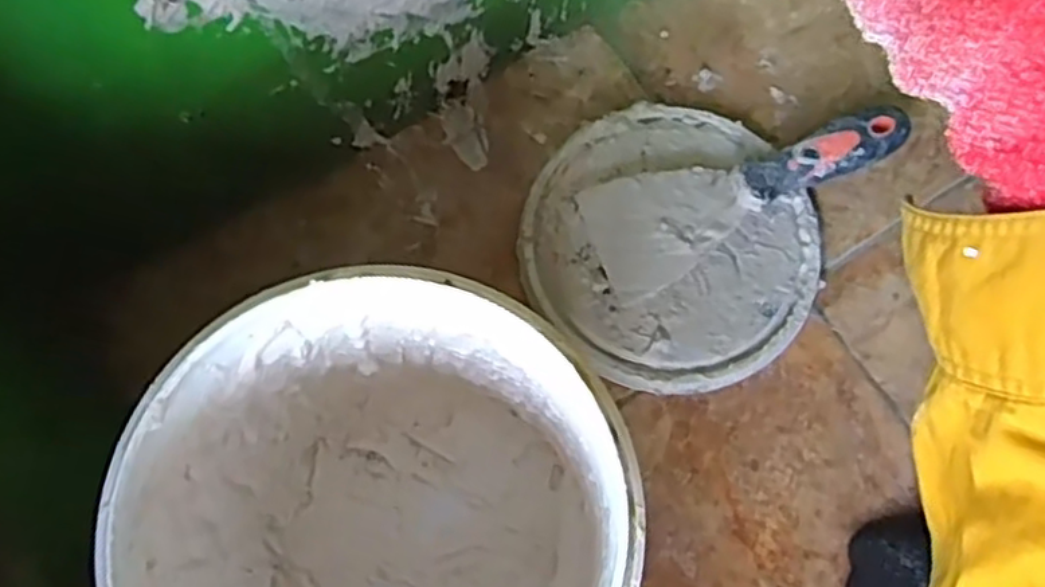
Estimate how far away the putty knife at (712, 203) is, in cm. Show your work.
Opposite edges: (592, 250), (910, 124)
Physical span across the view ≈ 20.1 cm
Span in the image = sqrt((910 - 592)^2 + (250 - 124)^2) = 342 px
Focal length ≈ 850 px
Depth = focal length * physical span / span in the image = 850 * 20.1 / 342 = 50.0 cm
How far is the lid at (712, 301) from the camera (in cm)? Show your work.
Opposite edges: (515, 248), (822, 248)
Physical span across the view ≈ 18.3 cm
Span in the image = 822 - 515 = 307 px
Depth = focal length * physical span / span in the image = 850 * 18.3 / 307 = 50.7 cm
